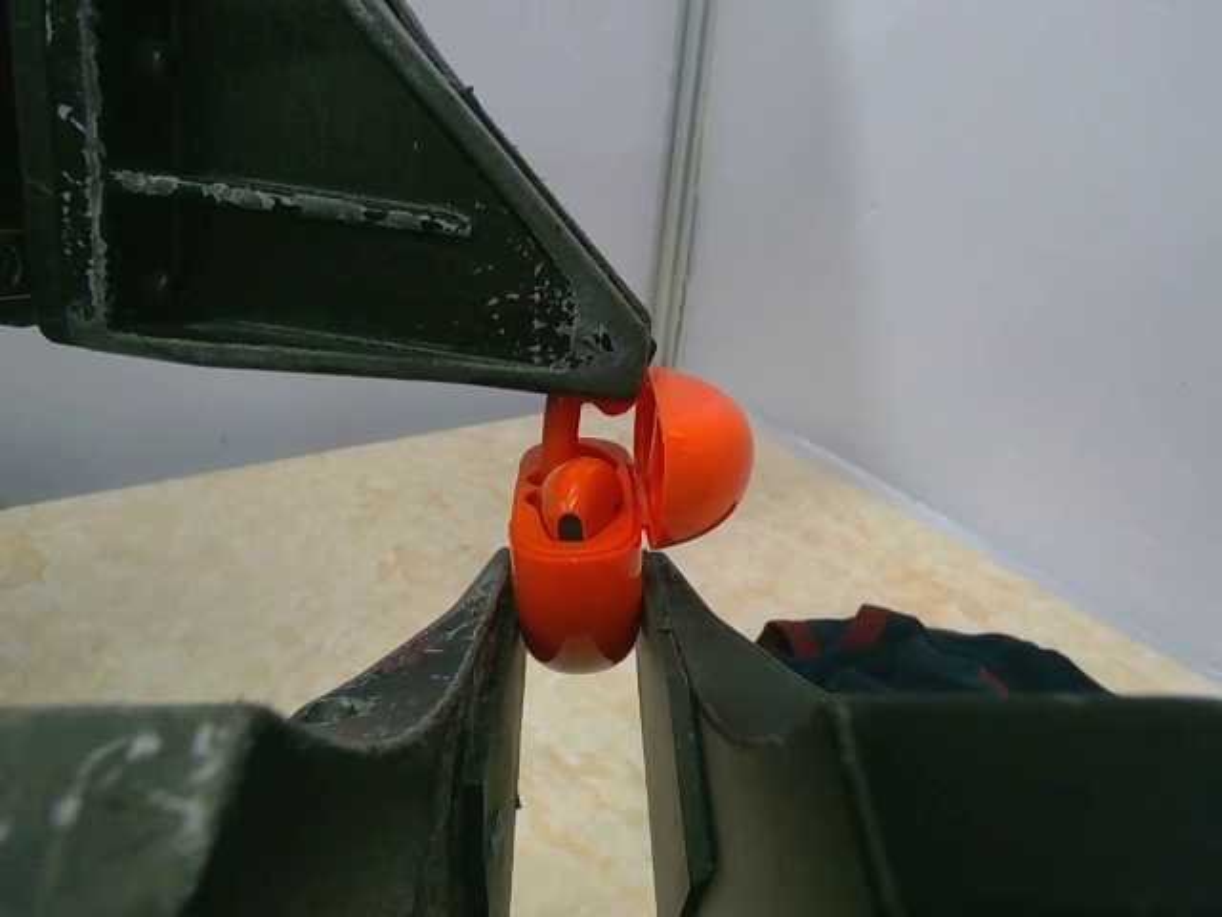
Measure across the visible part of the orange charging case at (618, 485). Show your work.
Physical span ~ 4.7 cm
Endpoints: (520, 620), (696, 379)
Apparent span = sqrt((696 - 520)**2 + (620 - 379)**2) = 298 px
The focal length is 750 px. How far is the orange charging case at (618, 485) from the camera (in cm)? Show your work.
Distance = focal length * physical span / apparent span = 750 * 4.7 / 298 = 11.8 cm
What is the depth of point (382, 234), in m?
0.111
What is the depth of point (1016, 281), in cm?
59.7
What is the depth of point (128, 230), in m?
0.101
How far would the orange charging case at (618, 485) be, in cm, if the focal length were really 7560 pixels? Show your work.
Distance = focal length * physical span / apparent span = 7560 * 4.7 / 298 = 119.2 cm
